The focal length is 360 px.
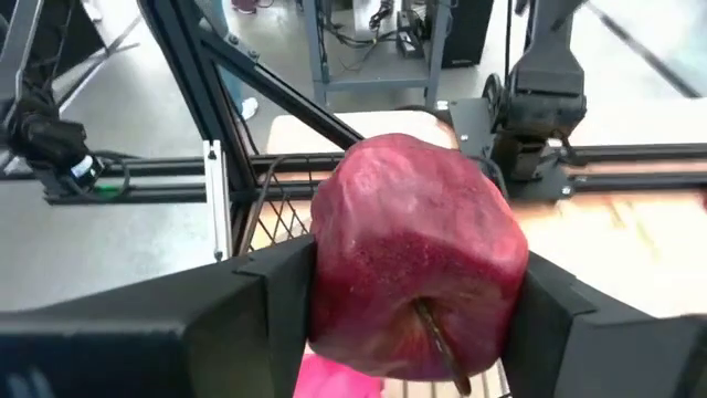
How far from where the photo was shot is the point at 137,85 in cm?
238.2

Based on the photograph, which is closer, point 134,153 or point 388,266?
point 388,266

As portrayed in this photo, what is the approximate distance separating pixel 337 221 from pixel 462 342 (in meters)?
0.04

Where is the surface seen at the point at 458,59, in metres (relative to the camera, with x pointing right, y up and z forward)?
(0.639, 0.799, 2.066)

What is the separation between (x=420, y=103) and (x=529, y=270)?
1.88m

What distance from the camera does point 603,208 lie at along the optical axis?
44.9 centimetres

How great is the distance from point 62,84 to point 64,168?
262.8 centimetres

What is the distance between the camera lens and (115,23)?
280.4 centimetres

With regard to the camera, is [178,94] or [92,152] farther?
[178,94]

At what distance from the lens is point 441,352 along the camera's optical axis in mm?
85

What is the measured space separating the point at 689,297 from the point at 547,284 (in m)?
0.44

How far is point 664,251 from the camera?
403 mm

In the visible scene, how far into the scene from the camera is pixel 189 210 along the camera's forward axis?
5.424 ft

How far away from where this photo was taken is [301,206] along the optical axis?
487 millimetres

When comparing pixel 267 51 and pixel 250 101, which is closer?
pixel 250 101

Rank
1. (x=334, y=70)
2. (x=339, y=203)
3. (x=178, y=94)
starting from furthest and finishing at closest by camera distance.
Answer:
(x=178, y=94) → (x=334, y=70) → (x=339, y=203)

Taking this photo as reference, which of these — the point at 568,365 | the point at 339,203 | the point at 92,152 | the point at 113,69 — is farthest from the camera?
the point at 113,69

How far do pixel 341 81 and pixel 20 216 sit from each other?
165.6 centimetres

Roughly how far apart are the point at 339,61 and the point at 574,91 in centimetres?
159.6

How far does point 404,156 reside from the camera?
0.286ft

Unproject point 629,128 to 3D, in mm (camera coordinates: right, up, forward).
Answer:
(428, 104, 540)

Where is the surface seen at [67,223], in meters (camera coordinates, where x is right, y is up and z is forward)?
(-1.296, -0.123, 1.637)

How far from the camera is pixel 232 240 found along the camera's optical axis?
0.45 m
